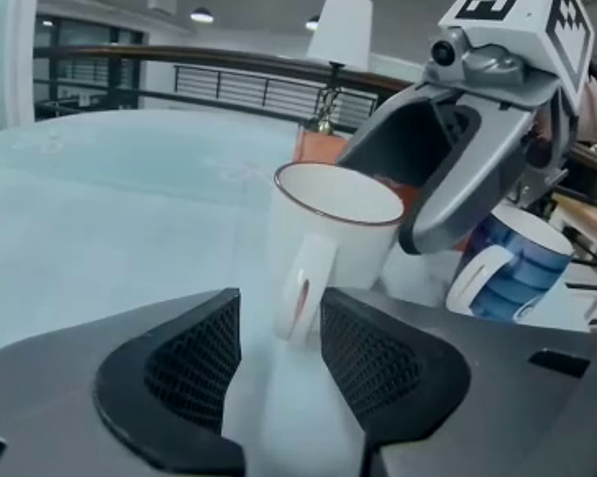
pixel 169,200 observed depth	24 cm
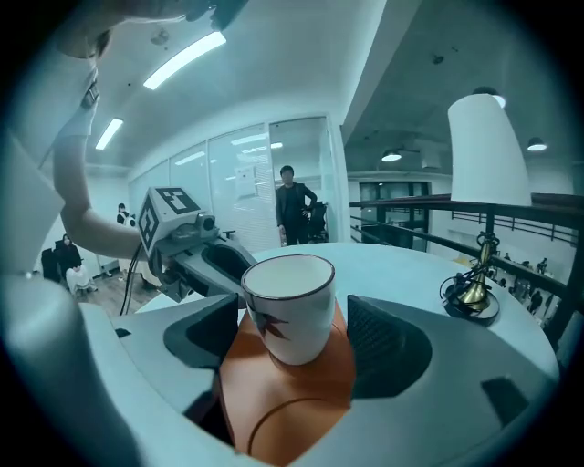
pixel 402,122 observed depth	232 cm
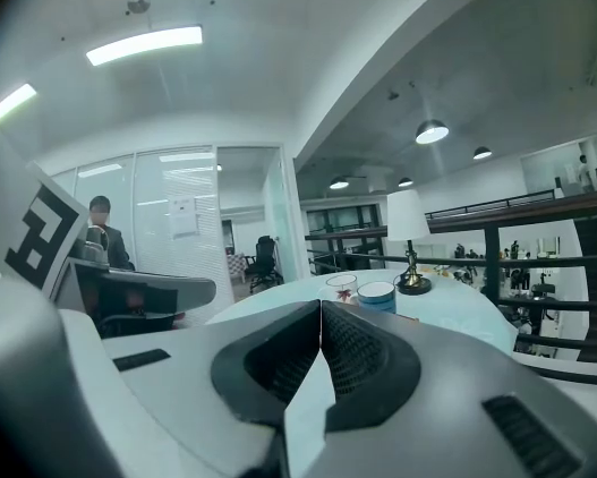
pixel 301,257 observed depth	226 cm
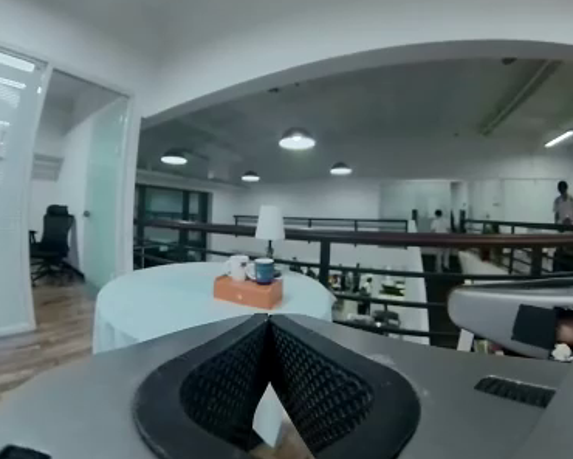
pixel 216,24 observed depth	167 cm
